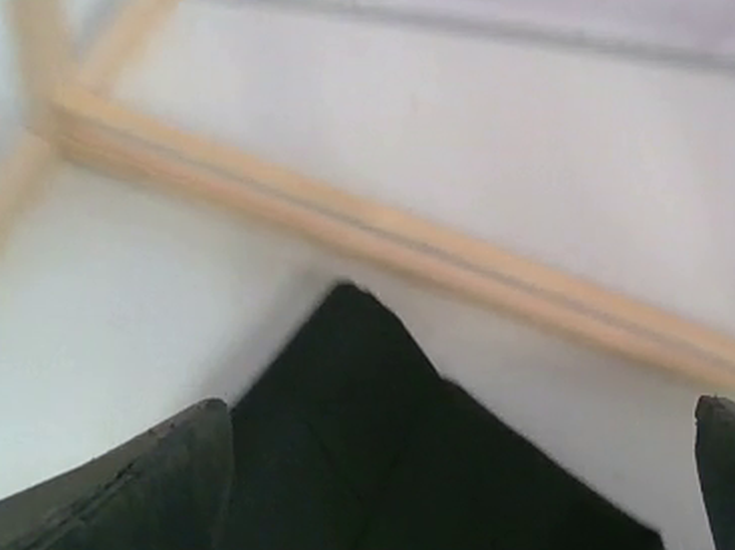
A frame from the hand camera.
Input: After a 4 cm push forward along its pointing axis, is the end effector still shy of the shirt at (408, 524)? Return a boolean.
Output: true
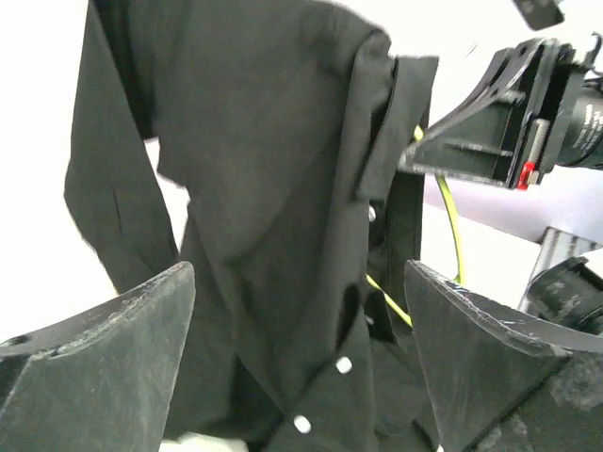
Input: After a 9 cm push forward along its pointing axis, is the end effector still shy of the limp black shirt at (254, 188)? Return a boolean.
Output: true
